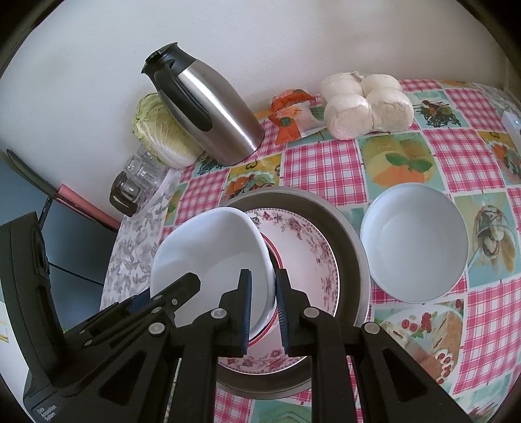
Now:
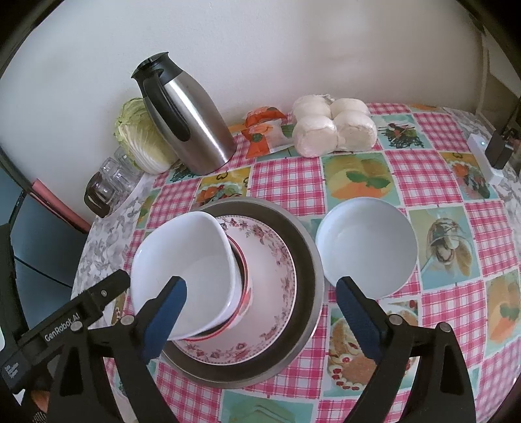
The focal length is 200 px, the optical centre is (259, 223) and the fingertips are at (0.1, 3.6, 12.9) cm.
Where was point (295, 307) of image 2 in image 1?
[338, 311]
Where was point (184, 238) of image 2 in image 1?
[211, 235]
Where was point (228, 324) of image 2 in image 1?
[267, 329]
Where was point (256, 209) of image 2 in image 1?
[290, 200]
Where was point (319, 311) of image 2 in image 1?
[365, 315]
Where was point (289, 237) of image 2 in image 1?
[330, 230]
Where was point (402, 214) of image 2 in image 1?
[451, 201]
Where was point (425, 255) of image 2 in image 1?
[471, 248]
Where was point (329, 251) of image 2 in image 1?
[374, 245]
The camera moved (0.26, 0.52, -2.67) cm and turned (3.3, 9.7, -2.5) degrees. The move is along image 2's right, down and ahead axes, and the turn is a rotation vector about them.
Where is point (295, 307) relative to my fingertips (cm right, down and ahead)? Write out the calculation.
Match in image 1: (338, 311)
Lens distortion: too large to triangulate
Estimated depth ≈ 17.7 cm
Right of the camera ≈ 3.4 cm
Down from the camera ≈ 8.0 cm
From the fingertips = (right, down, depth) - fingertips = (3.4, 8.0, 17.7) - (0.1, 3.6, 12.9) = (3.3, 4.4, 4.8) cm
If I closed now, would that point be between the fingertips? no
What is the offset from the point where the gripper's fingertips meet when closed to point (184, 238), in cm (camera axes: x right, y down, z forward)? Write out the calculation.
Match in image 1: (211, 235)
Lens distortion: too large to triangulate
Estimated depth ≈ 19.0 cm
Right of the camera ≈ -7.5 cm
Down from the camera ≈ 1.5 cm
From the fingertips = (right, down, depth) - fingertips = (-7.5, 1.5, 19.0) - (0.1, 3.6, 12.9) = (-7.6, -2.1, 6.1) cm
If I closed now, would that point be between the fingertips? no
